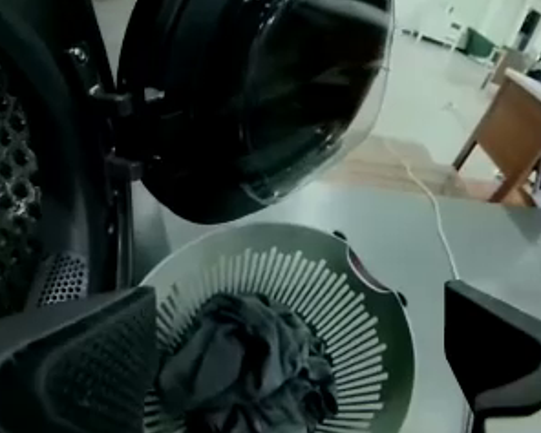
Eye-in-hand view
how far is the spot at pixel (421, 291) from the spot at pixel (300, 79) in real life
[cm] approx. 63.3 cm
how far is the garment near (245, 373) from the spot at pixel (434, 256) in real life
[cm] approx. 62.6 cm
how far is the spot at pixel (254, 318) from the spot at pixel (510, 94) in real life
[cm] approx. 128.4 cm
how far is the spot at pixel (481, 24) from the spot at pixel (527, 309) in real life
[cm] approx. 669.3 cm
From this vantage point, how far off is the garment near (245, 373) in cm? approx. 39.0 cm
How far does the spot at pixel (421, 291) lie from the point of view of this shot in cm? approx. 66.6 cm
The spot at pixel (510, 94) vs the spot at pixel (527, 309): how much deeper into the scene is the first in cm? approx. 19.3 cm
Depth to the spot at pixel (481, 24), please. [cm] approx. 403.9 cm
